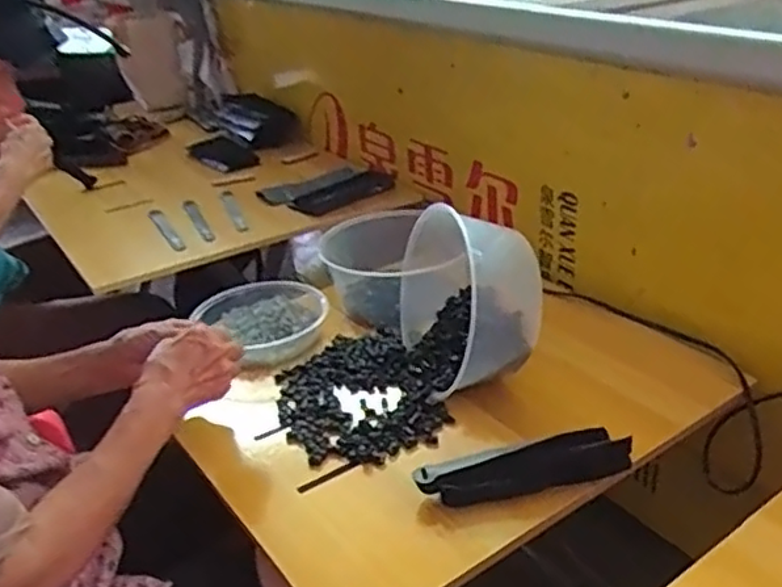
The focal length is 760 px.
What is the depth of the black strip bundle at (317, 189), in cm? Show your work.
Endpoints: (272, 205), (392, 175)
Actual span ≈ 23.9 cm
Apparent span = √((392 - 272)² + (205 - 175)²) = 124 px
Distance = focal length · actual span / apparent span = 760 · 23.9 / 124 = 146.5 cm
